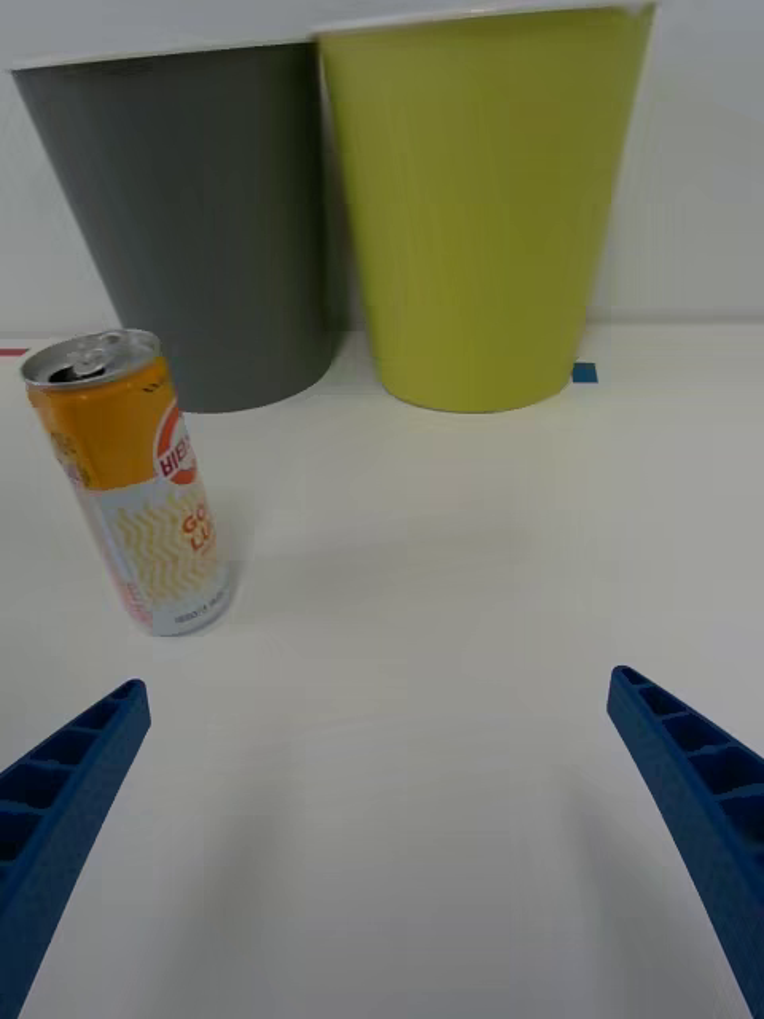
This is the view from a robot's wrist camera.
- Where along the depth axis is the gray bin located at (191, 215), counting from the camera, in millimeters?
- 388 mm
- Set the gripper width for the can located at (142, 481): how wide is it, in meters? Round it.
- 0.05 m
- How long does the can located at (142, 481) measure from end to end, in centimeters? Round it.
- 14 cm
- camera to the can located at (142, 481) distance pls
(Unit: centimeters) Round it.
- 24 cm
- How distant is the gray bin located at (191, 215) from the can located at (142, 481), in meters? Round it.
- 0.23 m
